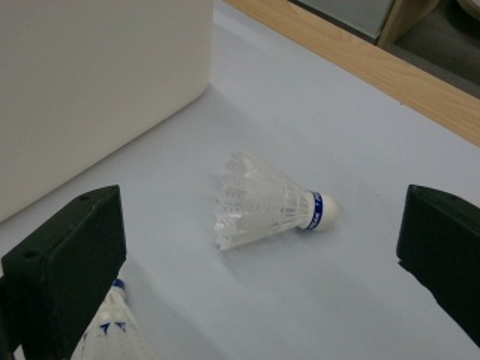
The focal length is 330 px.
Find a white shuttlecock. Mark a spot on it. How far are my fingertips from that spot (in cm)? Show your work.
Where the fingertips would meet: at (259, 198), depth: about 11.2 cm
White shuttlecock: at (266, 206), depth: about 21.3 cm
Forward = object depth - fingertip depth = 21.3 - 11.2 = 10.1 cm
Right of the fingertips: about 1.3 cm
Down from the fingertips: about 1.1 cm
Distance = sqrt(forward^2 + right^2 + down^2) = sqrt(10.1^2 + 1.3^2 + 1.1^2) = 10.2 cm
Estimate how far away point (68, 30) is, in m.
0.16
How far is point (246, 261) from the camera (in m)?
0.21
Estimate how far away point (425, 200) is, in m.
0.08
